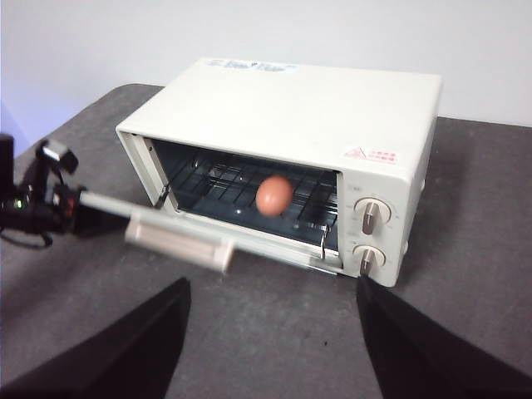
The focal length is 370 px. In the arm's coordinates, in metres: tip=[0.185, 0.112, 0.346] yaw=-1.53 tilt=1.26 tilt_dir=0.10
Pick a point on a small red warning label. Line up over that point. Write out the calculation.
Small red warning label: pixel (370, 156)
Spot straight below the gripper: below the image
Gap right in the image ~ 0.076 m
Gap up in the image ~ 0.232 m
Image right, in the arm's axes = (cos(yaw), sin(yaw)) = (cos(-1.53), sin(-1.53)) = (0.041, -0.999)
Image up, in the arm's axes = (-sin(yaw), cos(yaw)) = (0.999, 0.041)
Move = gap right * image right + gap up * image up = 0.076 * (0.041, -0.999) + 0.232 * (0.999, 0.041) = (0.235, -0.066) m
Target = tip + move = (0.185, 0.112) + (0.235, -0.066) = (0.420, 0.046) m
Distance to move = sqrt(0.235**2 + (-0.066)**2) = 0.244 m
Lined up before the move (within 0.02 m)? 0.244 >= 0.02, so no
